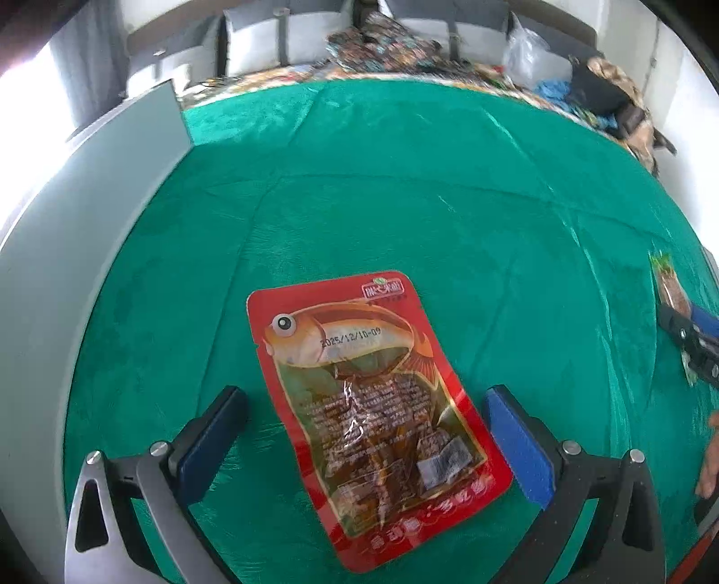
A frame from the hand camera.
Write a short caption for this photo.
A robot gripper reaches toward a red snack packet with a fish design on a green-covered surface.
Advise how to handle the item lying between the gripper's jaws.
Grip it gently by its side edges.
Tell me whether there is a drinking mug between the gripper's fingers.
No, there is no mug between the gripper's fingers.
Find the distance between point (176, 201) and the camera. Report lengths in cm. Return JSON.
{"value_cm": 19.6}
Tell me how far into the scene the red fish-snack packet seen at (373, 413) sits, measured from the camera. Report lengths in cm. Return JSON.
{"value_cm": 10.1}
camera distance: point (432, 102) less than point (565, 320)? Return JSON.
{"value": false}
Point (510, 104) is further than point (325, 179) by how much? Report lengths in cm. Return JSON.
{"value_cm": 14.4}
